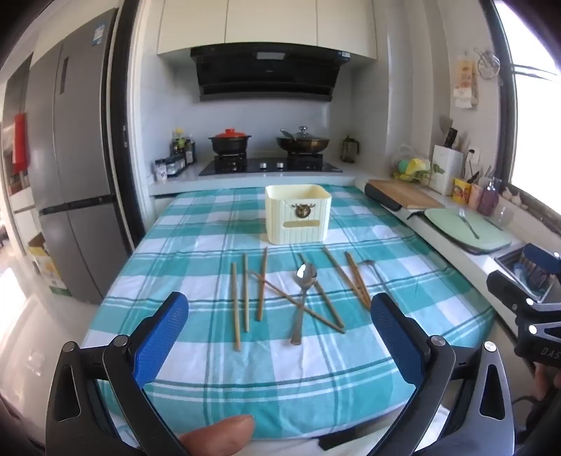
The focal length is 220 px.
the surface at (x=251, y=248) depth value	54.2 cm
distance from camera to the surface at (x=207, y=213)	73.9 cm
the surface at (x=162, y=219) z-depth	69.4 cm
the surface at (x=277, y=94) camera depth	119.5 cm
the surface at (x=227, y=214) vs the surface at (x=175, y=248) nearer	the surface at (x=175, y=248)
